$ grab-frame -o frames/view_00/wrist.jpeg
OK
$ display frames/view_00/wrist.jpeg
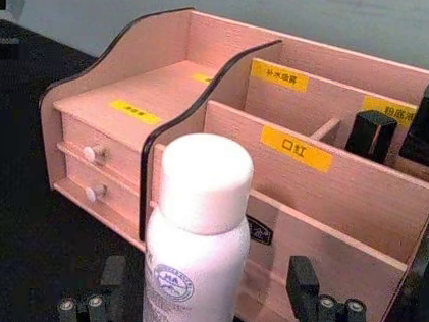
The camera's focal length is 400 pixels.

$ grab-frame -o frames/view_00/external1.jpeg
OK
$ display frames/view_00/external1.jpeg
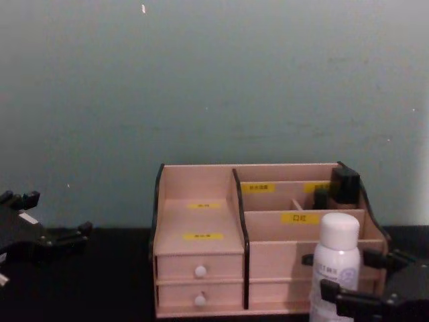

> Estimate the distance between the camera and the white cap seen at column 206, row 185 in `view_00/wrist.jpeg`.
0.140 meters
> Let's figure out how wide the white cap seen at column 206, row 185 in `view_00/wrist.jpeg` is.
0.032 meters
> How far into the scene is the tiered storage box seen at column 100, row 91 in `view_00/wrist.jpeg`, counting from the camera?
0.347 meters
